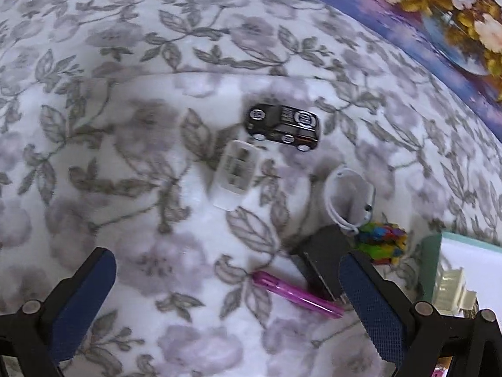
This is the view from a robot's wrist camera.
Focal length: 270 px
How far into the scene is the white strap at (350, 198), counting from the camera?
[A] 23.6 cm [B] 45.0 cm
A
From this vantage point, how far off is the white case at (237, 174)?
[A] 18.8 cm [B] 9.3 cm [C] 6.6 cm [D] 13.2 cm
A
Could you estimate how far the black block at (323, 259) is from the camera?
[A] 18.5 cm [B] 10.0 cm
A
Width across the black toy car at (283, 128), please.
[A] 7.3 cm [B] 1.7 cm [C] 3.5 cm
C
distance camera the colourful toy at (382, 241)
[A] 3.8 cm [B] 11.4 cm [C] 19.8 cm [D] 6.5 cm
C
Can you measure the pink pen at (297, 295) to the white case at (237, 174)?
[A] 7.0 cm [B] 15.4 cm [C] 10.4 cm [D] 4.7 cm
C
